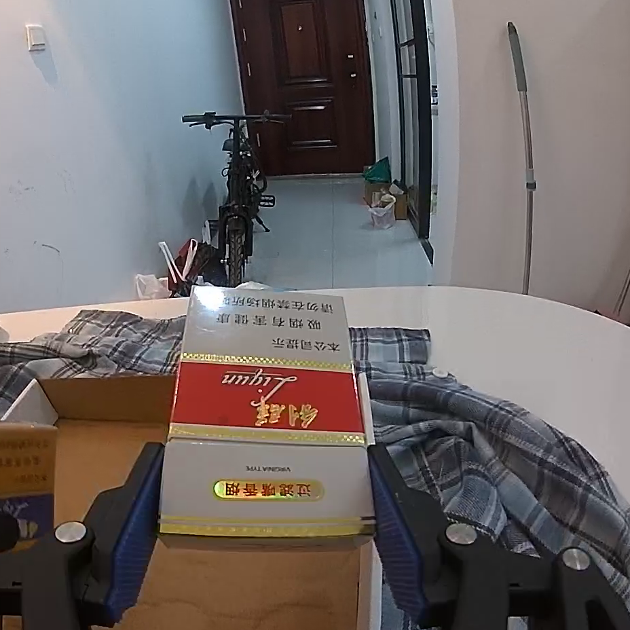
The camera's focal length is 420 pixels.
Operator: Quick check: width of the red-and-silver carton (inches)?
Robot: 2.2
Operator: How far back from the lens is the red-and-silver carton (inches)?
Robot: 4.5
